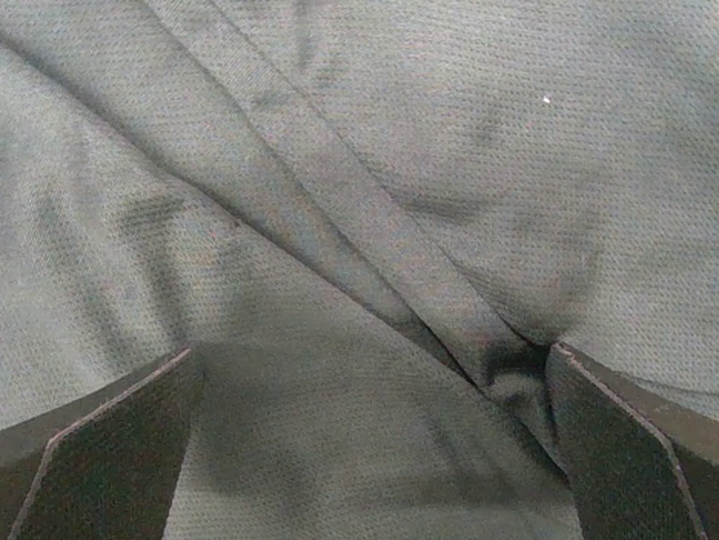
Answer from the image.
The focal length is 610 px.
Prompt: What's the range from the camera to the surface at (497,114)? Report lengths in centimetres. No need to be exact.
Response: around 14 cm

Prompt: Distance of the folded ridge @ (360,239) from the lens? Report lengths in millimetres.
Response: around 147 mm

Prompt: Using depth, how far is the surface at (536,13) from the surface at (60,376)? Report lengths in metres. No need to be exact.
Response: around 0.15 m

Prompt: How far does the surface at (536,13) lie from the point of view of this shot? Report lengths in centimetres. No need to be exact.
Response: around 14 cm

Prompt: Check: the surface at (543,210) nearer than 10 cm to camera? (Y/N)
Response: N

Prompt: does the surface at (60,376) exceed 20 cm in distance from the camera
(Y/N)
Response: N

